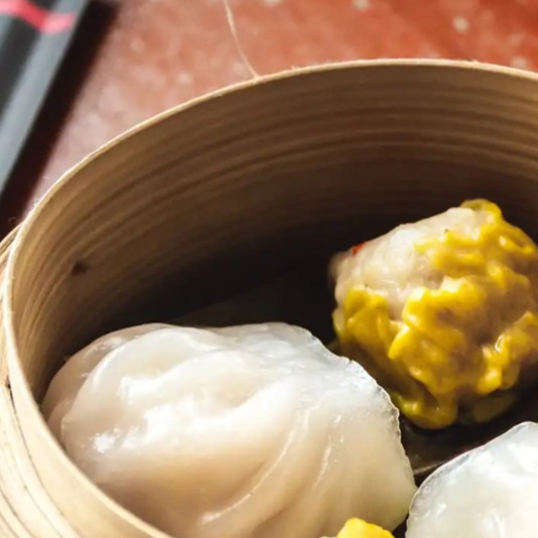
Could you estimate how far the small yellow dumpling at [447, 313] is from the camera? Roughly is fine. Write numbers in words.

two hundred seventy-four millimetres

